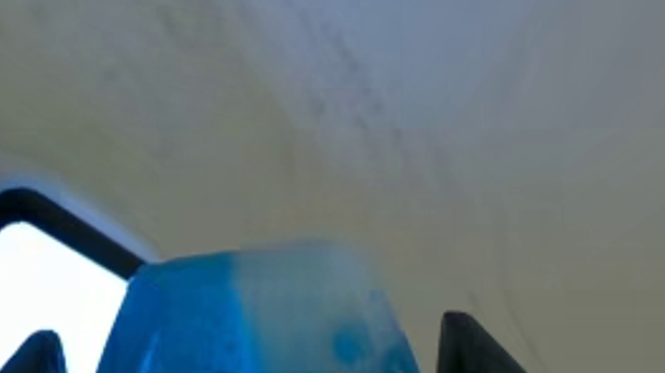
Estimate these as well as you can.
Give me the range from the camera to the point at (464,366). Use m. Just the number.

0.087

Give me the range from the camera to the point at (275,13). Use m. Just the number.

0.216

Give me the range from the camera to the point at (273,233). Use m. Just the number.

0.297

Give me the range from the camera to the point at (431,1). Use m. Just the number.

0.224

